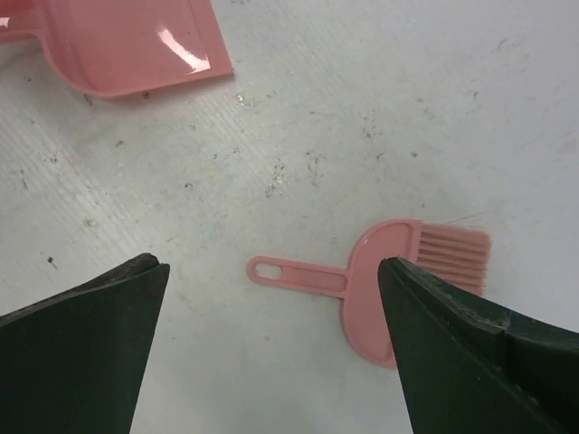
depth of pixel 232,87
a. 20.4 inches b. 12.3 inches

b

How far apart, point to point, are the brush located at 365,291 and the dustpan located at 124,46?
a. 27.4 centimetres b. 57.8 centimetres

a

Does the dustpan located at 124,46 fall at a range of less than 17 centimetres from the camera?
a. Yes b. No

b

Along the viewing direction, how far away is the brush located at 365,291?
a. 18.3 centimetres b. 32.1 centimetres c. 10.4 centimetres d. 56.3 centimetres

b

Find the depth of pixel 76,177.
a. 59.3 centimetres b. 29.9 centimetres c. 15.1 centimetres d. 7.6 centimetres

b

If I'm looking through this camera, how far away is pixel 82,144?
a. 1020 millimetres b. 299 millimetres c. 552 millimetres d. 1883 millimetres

b

